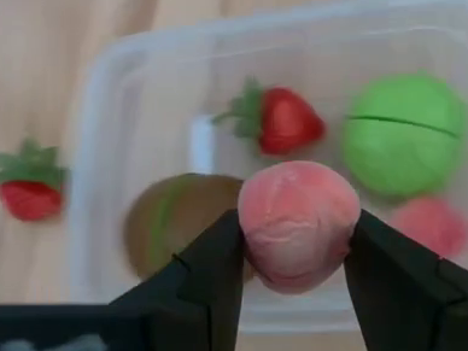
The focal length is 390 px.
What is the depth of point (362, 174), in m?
0.162
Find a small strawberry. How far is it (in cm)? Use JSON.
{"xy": [282, 120], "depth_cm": 17.3}
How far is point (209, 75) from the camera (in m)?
0.223
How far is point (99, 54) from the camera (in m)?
0.245
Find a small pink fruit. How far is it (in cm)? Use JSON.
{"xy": [298, 224], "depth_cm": 9.3}
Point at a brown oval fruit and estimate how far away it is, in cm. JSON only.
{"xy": [183, 216], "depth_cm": 15.0}
